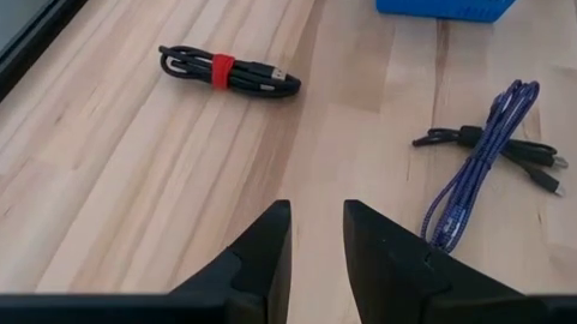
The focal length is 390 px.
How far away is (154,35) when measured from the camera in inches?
15.55

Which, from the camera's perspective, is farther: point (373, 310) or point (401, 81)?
point (401, 81)

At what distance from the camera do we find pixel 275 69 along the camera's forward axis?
1.122 ft

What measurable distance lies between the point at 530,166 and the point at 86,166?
0.359 metres

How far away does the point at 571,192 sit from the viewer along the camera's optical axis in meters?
0.305

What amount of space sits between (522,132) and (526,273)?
0.409 feet

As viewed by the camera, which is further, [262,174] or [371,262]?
[262,174]

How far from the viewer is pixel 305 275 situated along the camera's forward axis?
27.2 cm

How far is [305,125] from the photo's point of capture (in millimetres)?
337

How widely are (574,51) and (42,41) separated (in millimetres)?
532

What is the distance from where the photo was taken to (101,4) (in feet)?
1.377

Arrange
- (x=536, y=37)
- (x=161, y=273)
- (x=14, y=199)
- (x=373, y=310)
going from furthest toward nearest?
1. (x=536, y=37)
2. (x=14, y=199)
3. (x=161, y=273)
4. (x=373, y=310)

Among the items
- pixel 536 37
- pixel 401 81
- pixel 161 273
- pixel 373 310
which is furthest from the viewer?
pixel 536 37

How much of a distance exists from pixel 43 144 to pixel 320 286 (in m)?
0.258

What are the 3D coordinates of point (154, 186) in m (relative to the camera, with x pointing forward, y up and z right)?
(0.306, -0.019, -0.106)

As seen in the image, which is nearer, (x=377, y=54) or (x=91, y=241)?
(x=91, y=241)

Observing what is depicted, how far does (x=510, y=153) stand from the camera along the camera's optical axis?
31.5cm

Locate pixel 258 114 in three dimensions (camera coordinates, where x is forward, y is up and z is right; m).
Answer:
(0.342, 0.042, -0.027)

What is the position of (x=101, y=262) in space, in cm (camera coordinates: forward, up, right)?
(27.5, -7.1, -13.3)

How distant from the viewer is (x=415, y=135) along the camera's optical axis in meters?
0.332

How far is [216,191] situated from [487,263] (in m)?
0.205

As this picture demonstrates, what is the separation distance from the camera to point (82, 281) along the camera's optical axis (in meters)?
0.268

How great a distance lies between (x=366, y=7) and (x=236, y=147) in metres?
0.220
